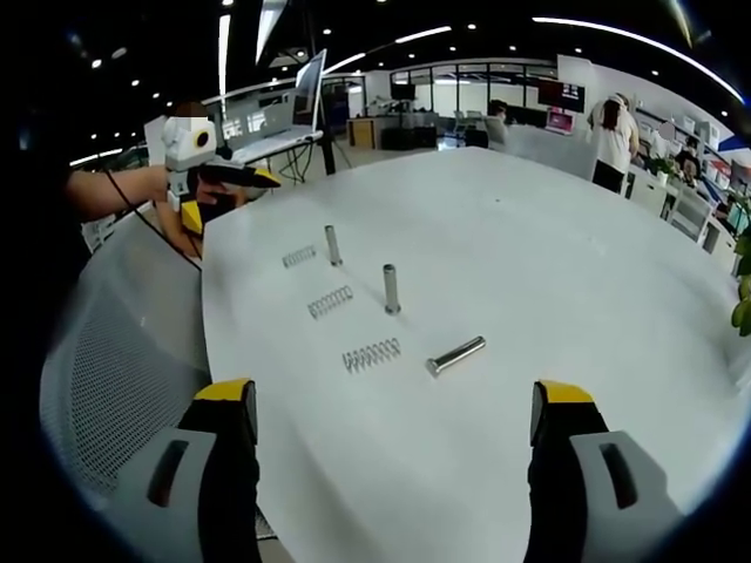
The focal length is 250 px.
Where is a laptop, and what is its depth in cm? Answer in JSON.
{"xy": [306, 99], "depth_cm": 57.6}
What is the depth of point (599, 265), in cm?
29.8
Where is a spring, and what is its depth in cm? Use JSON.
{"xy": [379, 352], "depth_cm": 22.6}
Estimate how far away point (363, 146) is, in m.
4.75
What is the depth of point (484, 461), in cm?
13.6
